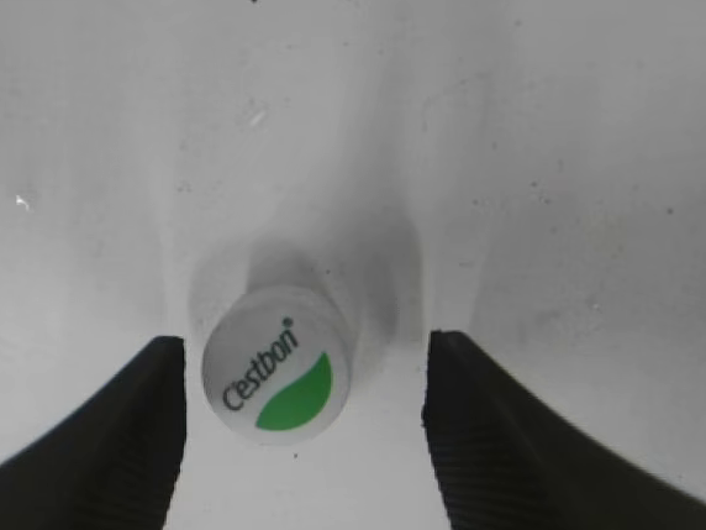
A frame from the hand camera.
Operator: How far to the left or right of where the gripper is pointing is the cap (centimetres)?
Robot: 0.6 cm left
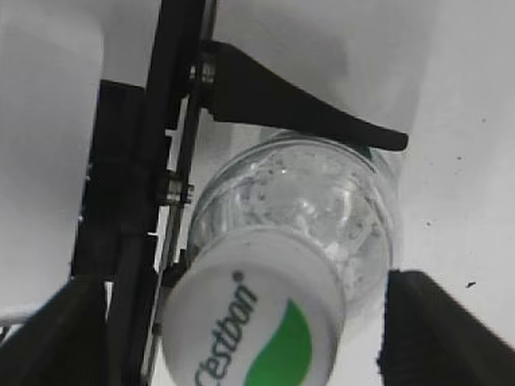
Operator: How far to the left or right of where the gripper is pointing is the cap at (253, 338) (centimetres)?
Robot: 0.1 cm right
